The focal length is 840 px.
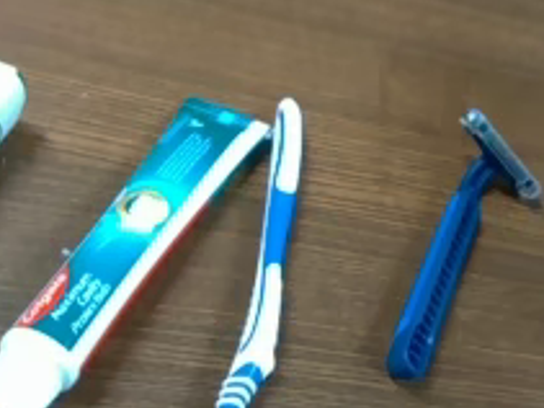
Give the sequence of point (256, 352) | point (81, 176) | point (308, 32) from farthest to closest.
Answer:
point (308, 32) > point (81, 176) > point (256, 352)

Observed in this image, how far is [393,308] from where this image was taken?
0.903 ft

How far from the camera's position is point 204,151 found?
28.1 cm

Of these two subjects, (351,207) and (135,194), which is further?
(351,207)

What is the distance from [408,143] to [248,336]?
0.119 metres

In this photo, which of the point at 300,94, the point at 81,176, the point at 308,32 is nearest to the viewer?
the point at 81,176

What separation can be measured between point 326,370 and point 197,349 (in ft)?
0.129

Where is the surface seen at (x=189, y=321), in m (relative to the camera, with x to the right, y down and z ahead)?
(-0.024, 0.035, 0.257)

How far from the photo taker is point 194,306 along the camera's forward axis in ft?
0.855

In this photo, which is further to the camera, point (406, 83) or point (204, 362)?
point (406, 83)

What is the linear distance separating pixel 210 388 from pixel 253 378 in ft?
0.046

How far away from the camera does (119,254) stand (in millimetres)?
244

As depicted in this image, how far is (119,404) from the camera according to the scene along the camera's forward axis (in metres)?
0.235

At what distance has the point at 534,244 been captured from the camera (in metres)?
0.309

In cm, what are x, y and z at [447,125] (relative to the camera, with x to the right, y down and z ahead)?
(7.3, -3.2, 34.1)

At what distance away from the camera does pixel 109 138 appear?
29.6 cm

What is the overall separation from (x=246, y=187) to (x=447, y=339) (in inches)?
3.41

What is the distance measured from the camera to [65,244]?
0.265 m

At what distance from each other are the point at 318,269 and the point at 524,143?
12.2cm

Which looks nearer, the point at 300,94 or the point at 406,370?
the point at 406,370

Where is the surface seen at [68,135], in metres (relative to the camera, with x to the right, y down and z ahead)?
(-0.067, -0.023, 0.293)

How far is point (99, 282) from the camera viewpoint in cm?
23.7

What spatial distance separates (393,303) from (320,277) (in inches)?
1.01
